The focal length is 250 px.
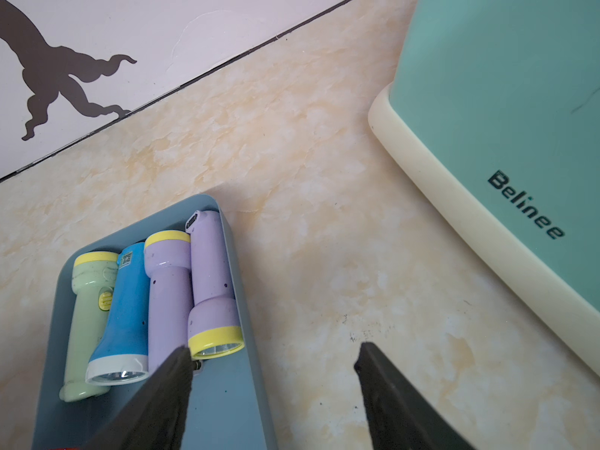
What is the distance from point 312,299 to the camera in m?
0.225

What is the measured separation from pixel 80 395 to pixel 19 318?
0.624 ft

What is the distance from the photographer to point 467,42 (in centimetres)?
14.6

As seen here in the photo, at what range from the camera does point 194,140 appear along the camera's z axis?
0.347 metres

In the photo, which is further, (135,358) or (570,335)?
(135,358)

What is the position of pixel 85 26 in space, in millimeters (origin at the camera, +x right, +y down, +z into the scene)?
(-314, -270, 331)

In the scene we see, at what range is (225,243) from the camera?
0.221 meters

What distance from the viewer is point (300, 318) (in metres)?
0.220

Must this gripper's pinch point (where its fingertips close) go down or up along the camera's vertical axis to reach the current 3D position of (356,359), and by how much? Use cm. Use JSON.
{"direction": "down", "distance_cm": 4.8}

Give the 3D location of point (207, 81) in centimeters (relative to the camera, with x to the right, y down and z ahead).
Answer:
(-15.4, -22.2, 40.0)

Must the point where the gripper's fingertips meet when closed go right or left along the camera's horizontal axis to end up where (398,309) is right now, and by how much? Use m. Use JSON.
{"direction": "right", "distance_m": 0.085}

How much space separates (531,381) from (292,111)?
1.039 ft

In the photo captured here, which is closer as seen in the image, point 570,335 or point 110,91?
point 570,335

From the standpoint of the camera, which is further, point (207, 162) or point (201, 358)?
point (207, 162)

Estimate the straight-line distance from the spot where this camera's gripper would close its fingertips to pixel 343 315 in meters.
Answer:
0.129

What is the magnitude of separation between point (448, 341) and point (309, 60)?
0.358 m

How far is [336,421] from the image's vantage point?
0.188 m

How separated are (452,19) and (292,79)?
24.4 cm

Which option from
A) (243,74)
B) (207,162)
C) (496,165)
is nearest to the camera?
(496,165)

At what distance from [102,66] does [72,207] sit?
217 mm

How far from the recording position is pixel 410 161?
21.6 cm

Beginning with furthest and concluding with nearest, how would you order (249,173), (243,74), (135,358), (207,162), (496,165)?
(243,74) → (207,162) → (249,173) → (135,358) → (496,165)

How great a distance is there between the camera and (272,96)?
348mm

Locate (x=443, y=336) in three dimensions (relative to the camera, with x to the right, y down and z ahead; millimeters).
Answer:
(103, 76, 198)

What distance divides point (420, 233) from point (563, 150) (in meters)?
0.111

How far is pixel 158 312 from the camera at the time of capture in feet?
0.678

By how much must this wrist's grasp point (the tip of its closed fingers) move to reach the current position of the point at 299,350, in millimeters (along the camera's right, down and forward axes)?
(8, 48, 115)
